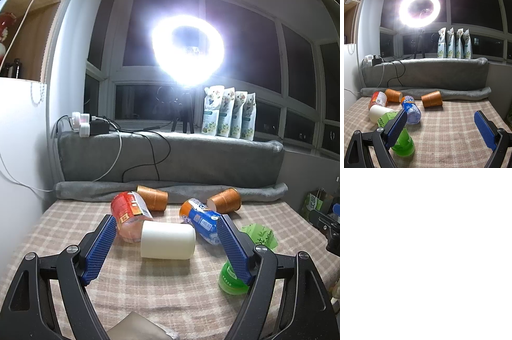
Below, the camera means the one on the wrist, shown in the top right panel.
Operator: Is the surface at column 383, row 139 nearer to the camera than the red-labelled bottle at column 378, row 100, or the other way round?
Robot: surface at column 383, row 139
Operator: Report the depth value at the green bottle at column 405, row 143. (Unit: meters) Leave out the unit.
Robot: 0.171
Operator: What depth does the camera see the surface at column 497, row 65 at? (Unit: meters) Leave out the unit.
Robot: 0.381
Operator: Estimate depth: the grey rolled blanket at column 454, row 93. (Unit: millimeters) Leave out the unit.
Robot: 414
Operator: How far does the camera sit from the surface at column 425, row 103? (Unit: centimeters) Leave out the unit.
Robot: 37.3
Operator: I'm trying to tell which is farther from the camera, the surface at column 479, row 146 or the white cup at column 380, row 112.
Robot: white cup at column 380, row 112
